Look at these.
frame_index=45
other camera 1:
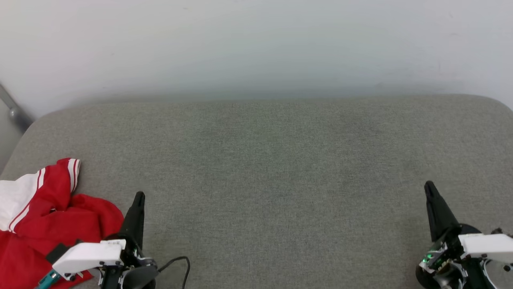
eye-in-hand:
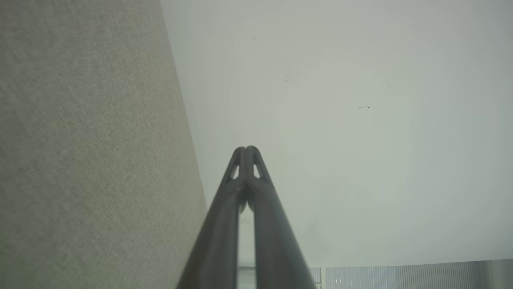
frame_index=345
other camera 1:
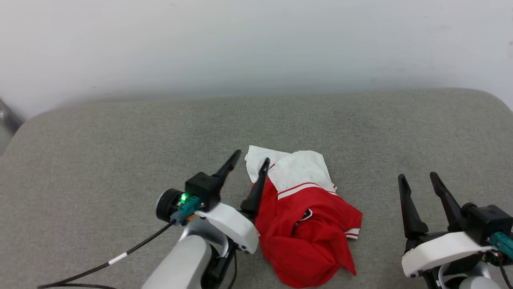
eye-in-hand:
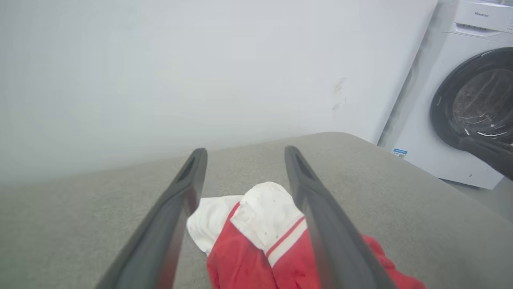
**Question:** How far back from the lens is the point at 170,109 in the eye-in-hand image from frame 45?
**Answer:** 31.4 cm.

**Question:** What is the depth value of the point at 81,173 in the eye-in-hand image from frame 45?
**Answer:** 15.4 cm.

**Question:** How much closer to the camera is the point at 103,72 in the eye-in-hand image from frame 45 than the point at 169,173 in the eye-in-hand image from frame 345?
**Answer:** 17.6 cm.

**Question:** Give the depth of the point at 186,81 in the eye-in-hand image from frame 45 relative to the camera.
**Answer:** 56.1 cm.

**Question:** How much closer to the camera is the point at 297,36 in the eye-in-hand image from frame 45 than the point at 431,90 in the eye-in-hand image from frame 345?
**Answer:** 41.6 cm.

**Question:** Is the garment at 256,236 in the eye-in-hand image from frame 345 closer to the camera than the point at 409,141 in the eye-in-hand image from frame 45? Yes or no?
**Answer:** Yes.

